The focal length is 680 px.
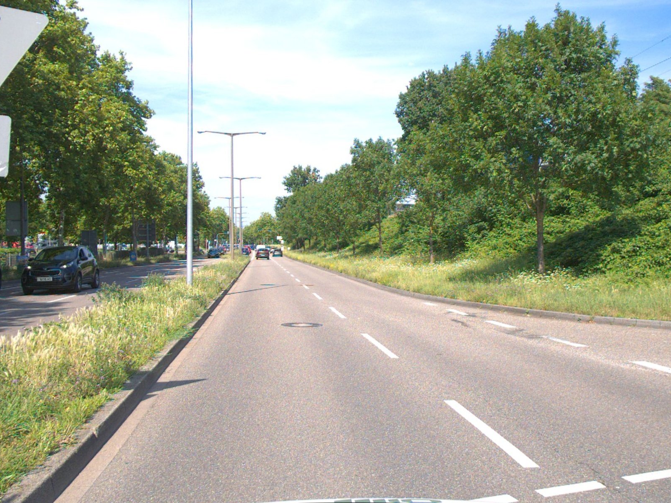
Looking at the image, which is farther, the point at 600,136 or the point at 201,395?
the point at 600,136

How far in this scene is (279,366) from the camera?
8.42 meters

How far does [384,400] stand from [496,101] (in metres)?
15.9

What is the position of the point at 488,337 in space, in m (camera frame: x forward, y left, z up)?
(11.58, -2.63, -1.41)

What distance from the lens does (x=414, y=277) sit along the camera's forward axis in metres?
25.5

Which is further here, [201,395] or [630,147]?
[630,147]

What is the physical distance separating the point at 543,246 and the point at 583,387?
71.3 feet

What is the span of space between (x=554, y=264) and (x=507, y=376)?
57.5 feet

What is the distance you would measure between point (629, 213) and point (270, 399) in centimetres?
2133

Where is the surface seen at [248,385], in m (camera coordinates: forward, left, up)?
(7.39, 0.95, -1.38)

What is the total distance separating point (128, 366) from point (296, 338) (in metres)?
4.38

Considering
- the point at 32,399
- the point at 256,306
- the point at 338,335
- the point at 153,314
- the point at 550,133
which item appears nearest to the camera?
the point at 32,399

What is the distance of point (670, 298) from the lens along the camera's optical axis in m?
15.0

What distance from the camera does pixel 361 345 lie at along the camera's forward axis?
10476 millimetres

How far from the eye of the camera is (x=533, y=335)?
1194 cm

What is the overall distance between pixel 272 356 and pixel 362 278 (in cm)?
2390

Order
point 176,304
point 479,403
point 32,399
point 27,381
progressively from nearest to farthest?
point 32,399 < point 27,381 < point 479,403 < point 176,304

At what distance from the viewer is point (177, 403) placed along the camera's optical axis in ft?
21.2

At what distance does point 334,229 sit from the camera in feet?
258

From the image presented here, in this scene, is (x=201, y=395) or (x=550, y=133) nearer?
(x=201, y=395)

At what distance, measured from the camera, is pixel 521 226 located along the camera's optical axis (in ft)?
110

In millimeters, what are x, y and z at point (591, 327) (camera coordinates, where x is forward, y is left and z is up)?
(13240, -5044, -1432)

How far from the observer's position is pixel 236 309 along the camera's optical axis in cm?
1665
